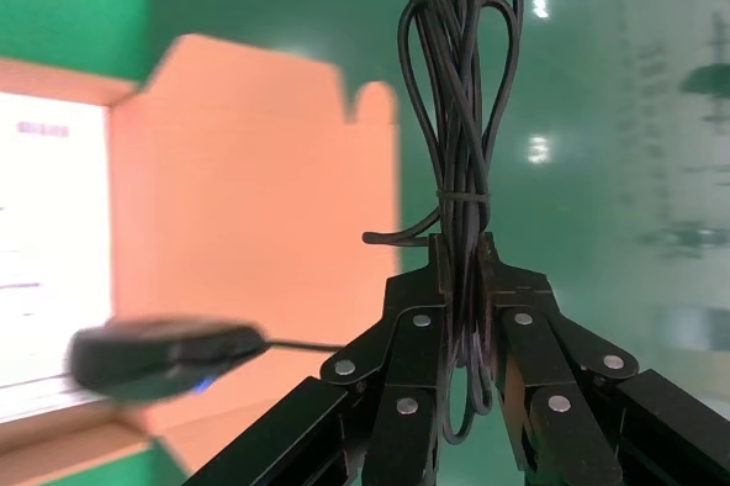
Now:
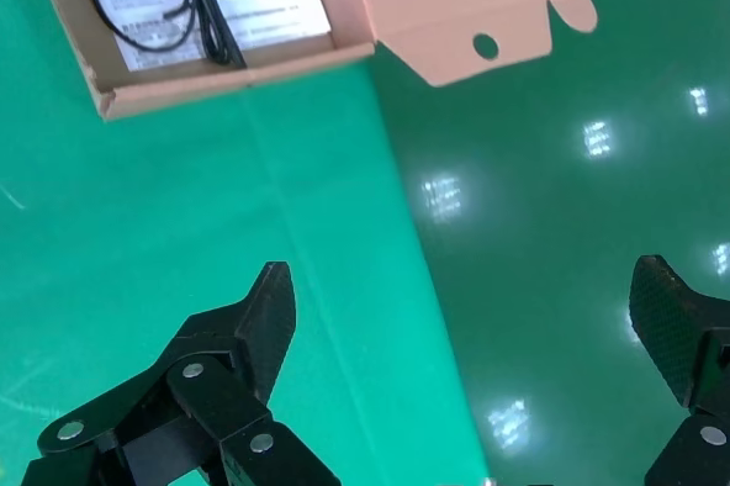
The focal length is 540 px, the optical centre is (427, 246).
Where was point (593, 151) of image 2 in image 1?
out of view
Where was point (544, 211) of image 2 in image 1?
out of view
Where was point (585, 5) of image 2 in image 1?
hidden
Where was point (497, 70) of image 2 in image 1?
hidden
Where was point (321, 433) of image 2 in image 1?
out of view
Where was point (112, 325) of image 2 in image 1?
out of view
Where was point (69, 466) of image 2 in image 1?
on the gripper
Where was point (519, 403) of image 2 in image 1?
out of view
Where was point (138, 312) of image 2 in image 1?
out of view
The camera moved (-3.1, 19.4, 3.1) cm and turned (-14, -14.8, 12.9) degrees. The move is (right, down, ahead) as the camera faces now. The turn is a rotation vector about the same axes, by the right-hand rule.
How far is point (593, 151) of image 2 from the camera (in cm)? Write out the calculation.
Match in image 1: out of view, so can't triangulate
Depth ≈ 58.2 cm
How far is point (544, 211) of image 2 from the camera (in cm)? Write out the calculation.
Match in image 1: out of view, so can't triangulate
Depth ≈ 54.1 cm
